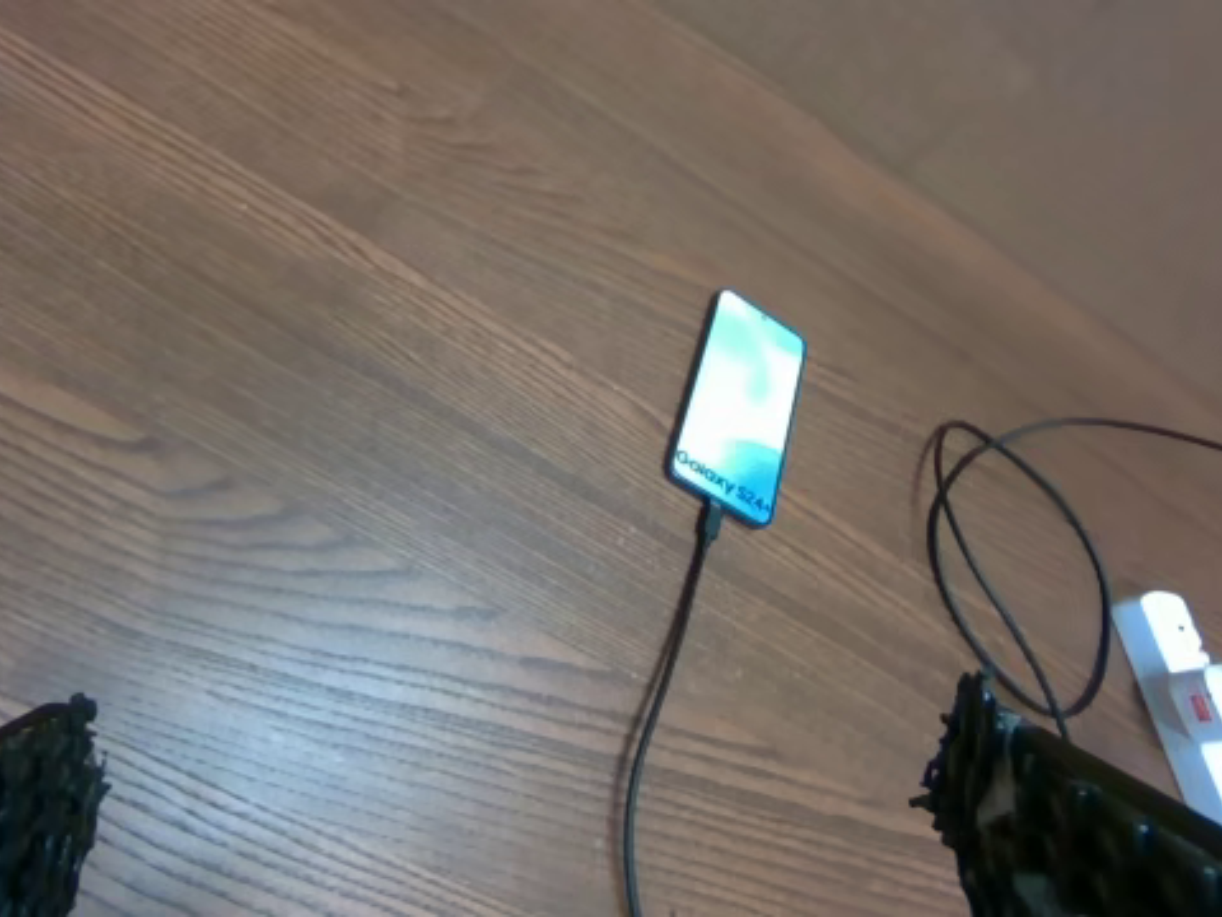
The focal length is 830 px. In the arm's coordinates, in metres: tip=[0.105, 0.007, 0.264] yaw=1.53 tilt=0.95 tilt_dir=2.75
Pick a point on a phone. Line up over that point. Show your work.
Phone: pixel (726, 457)
Going straight down, the gripper lands at: (183, 795)
Error right in the image ≈ 0.284 m
Error up in the image ≈ 0.197 m
Image right, in the arm's axes = (cos(yaw), sin(yaw)) = (cos(1.53), sin(1.53)) = (0.041, 0.999)
Image up, in the arm's axes = (-sin(yaw), cos(yaw)) = (-0.999, 0.041)
Move = error right * image right + error up * image up = 0.284 * (0.041, 0.999) + 0.197 * (-0.999, 0.041) = (-0.185, 0.292) m
Goal = tip + move = (0.105, 0.007) + (-0.185, 0.292) = (-0.080, 0.299) m
Length of the move = sqrt((-0.185)^2 + 0.292^2) = 0.346 m
Already lined up (within 0.02 m)? 0.346 >= 0.02, so no
